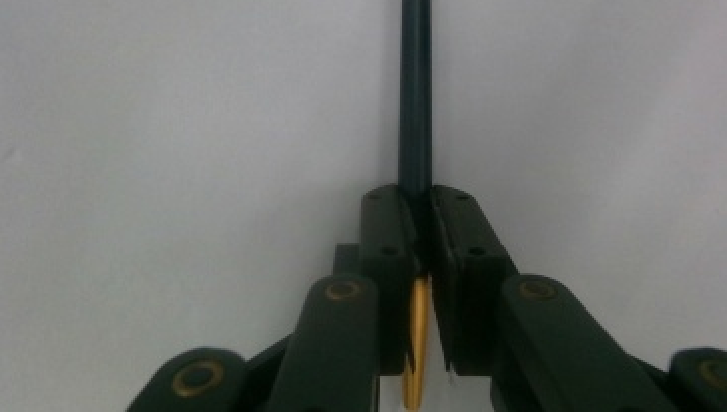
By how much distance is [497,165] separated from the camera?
0.358 ft

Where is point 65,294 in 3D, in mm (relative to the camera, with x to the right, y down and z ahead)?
(-73, 22, 108)

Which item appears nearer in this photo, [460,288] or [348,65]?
[460,288]

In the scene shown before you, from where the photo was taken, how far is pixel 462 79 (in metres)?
0.10

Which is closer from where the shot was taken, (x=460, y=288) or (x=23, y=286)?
(x=460, y=288)

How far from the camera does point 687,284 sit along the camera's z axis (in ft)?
0.38

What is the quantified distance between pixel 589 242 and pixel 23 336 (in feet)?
0.48

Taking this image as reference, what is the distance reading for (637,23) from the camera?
106mm

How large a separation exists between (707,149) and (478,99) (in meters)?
0.06

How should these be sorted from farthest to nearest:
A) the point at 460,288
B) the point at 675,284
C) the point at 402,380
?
the point at 675,284
the point at 402,380
the point at 460,288

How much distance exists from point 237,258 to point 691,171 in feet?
0.39

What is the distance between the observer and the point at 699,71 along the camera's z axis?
108mm

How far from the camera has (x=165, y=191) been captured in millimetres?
106

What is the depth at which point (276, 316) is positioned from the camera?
4.40 inches

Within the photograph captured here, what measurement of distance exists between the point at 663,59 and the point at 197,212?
123 millimetres

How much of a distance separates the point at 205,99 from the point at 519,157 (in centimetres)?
7.8

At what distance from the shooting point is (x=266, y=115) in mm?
104

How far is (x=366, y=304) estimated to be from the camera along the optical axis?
0.07 metres

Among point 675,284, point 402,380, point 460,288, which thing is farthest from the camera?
point 675,284

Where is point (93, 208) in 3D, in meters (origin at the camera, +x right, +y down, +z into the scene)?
(-0.065, 0.000, 0.105)

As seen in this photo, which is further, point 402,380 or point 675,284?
point 675,284

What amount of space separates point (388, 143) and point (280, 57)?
0.108 feet

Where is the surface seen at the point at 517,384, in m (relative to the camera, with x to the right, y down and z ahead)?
(0.024, 0.028, 0.067)
